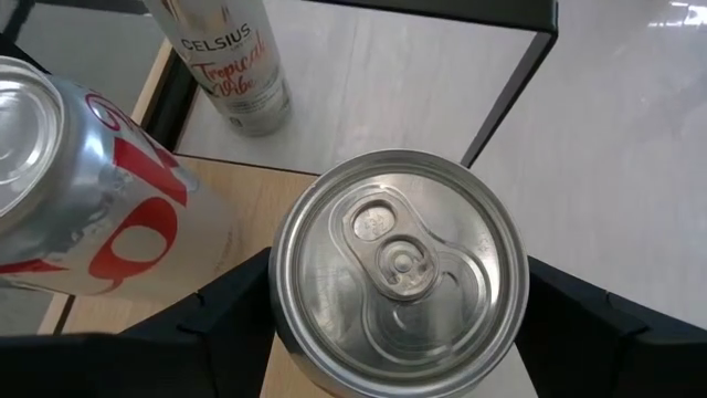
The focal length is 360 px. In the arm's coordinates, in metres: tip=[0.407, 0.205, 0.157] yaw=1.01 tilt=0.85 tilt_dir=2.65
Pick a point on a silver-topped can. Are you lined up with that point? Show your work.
Silver-topped can: pixel (399, 261)
Going straight down, the gripper lands at: (390, 265)
Offset right in the image ≈ 0.002 m
Offset up in the image ≈ -0.008 m
Image right, in the arm's axes = (cos(yaw), sin(yaw)) = (cos(1.01), sin(1.01)) = (0.532, 0.847)
Image up, in the arm's axes = (-sin(yaw), cos(yaw)) = (-0.847, 0.532)
Move = offset right × image right + offset up × image up = 0.002 × (0.532, 0.847) + (-0.008) × (-0.847, 0.532) = (0.008, -0.003) m
New position = tip + move = (0.407, 0.205) + (0.008, -0.003) = (0.415, 0.202) m
Length of the move = √(0.008² + (-0.003)²) = 0.009 m
Lined up (within 0.02 m)? 0.009 < 0.02, so yes
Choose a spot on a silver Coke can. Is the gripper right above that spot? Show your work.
Silver Coke can: pixel (116, 227)
Going straight down, the gripper lands at: (390, 265)
Offset right in the image ≈ -0.081 m
Offset up in the image ≈ 0.008 m
Image right, in the arm's axes = (cos(yaw), sin(yaw)) = (cos(1.01), sin(1.01)) = (0.532, 0.847)
Image up, in the arm's axes = (-sin(yaw), cos(yaw)) = (-0.847, 0.532)
Move = offset right × image right + offset up × image up = -0.081 × (0.532, 0.847) + 0.008 × (-0.847, 0.532) = (-0.050, -0.064) m
New position = tip + move = (0.407, 0.205) + (-0.050, -0.064) = (0.357, 0.141) m
Length of the move = √((-0.050)² + (-0.064)²) = 0.081 m
Lined up (within 0.02 m)? 0.081 ≥ 0.02, so no
